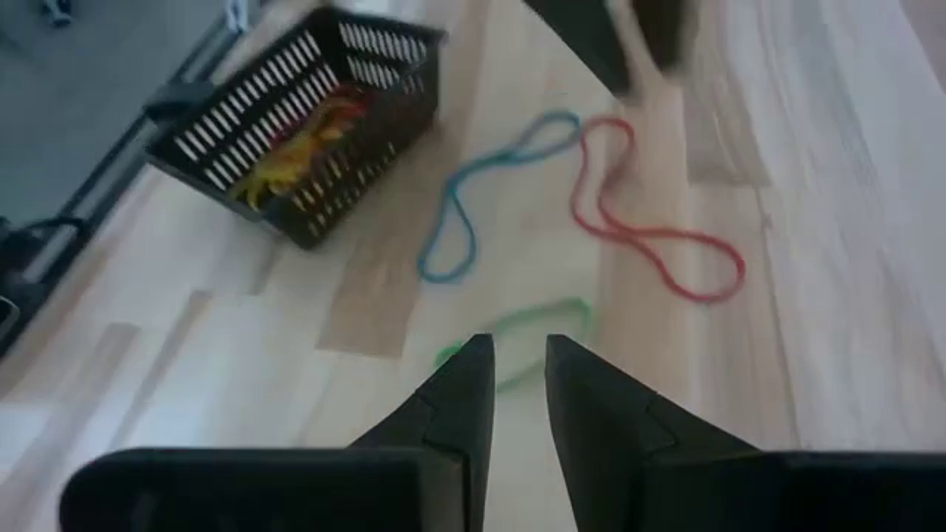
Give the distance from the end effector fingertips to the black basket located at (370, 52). It measures 27.3 cm.
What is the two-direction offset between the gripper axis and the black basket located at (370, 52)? You'd move 8.1 cm left and 7.9 cm up.
